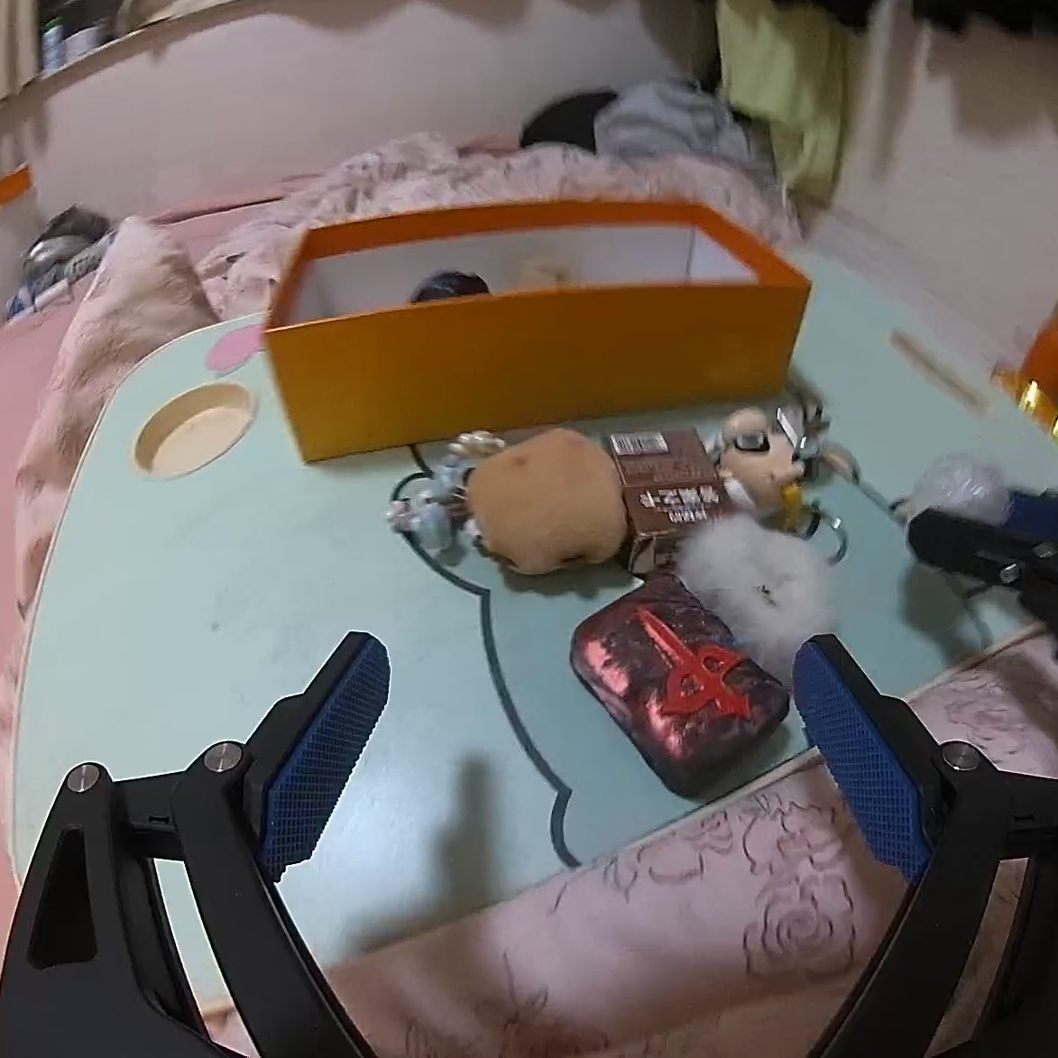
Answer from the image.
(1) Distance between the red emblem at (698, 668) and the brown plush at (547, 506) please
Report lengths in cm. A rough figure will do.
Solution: approximately 7 cm
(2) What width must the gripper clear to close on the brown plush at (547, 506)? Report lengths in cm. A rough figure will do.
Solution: approximately 5 cm
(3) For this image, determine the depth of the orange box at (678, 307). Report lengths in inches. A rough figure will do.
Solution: approximately 8 in
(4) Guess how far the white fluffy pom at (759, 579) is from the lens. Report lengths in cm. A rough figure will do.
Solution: approximately 16 cm
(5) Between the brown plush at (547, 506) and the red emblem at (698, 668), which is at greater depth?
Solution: the brown plush
